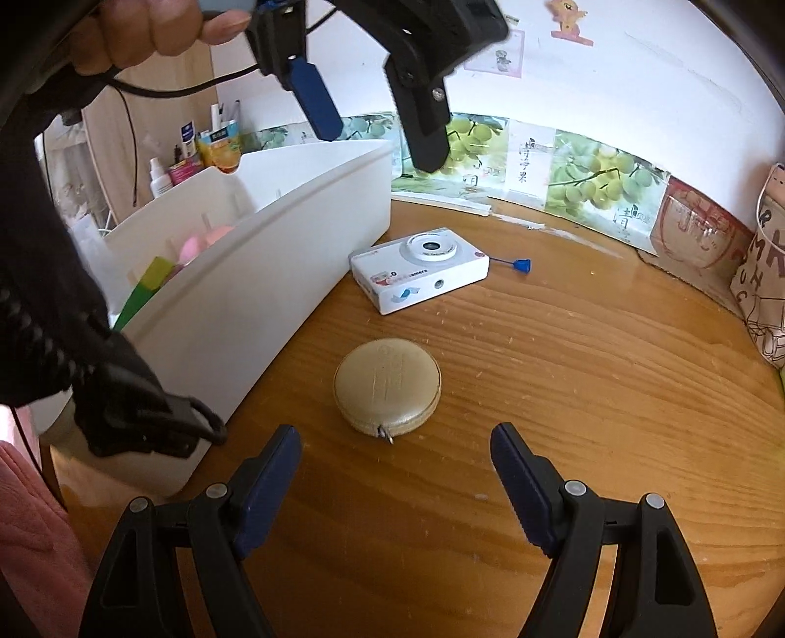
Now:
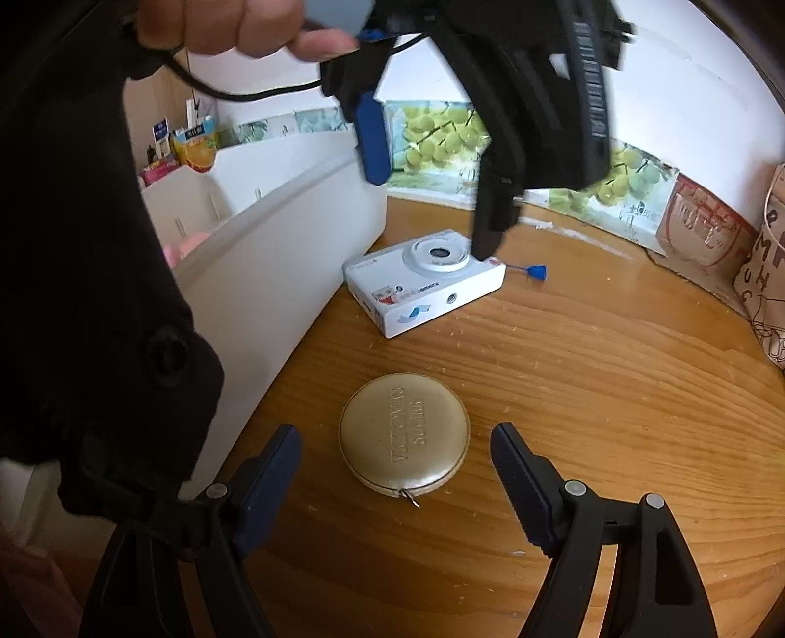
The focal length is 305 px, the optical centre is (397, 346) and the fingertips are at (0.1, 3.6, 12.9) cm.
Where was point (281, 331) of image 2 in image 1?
[293, 306]
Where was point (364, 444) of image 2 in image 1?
[352, 391]
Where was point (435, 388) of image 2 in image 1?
[415, 350]
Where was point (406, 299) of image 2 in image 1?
[398, 282]
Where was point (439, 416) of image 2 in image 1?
[416, 371]
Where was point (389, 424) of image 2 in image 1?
[373, 376]
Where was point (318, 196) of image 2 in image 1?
[329, 197]
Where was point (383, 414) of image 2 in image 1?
[370, 368]
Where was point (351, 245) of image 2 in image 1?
[357, 239]
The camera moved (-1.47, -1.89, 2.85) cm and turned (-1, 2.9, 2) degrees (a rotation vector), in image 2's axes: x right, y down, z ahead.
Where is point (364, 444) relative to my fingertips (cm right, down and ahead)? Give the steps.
Same point in image 1: (352, 391)
Lens distortion: too large to triangulate
Depth ≈ 11.3 cm
Right of the camera ≈ -1.3 cm
Down from the camera ≈ 3.8 cm
From the fingertips = (right, down, depth) - fingertips = (-1.3, 3.8, 11.3) - (0.1, 3.6, 12.9) = (-1.4, 0.2, -1.6) cm
Between the fingers? yes
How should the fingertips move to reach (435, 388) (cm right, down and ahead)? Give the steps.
Same point in image 1: (415, 350)
Lens distortion: small
Without the rotation = (415, 350) rotated by (1, -2.9, -2) degrees = (400, 344)
Shift in y = 344 - 388 = -44 px
Pixels from centre = 344 - 346 = -2 px
Depth = (focal length * move down - pixels from centre * move ahead) / shift = (305 * (-1.89) - (-2) * 2.85) / (-44) = (-576.45 - (-5.7)) / (-44) = -570.75 / (-44) = 13.0 cm
Right of the camera = (x - centre x) * depth / focal length = (435 - 397) * 13.0 / 305 = 1.6 cm
Down from the camera = (y - centre y) * depth / focal length = (388 - 346) * 13.0 / 305 = 1.8 cm
From the fingertips = (right, down, depth) - fingertips = (1.6, 1.8, 13.0) - (0.1, 3.6, 12.9) = (1.5, -1.8, 0.1) cm
Between the fingers? maybe
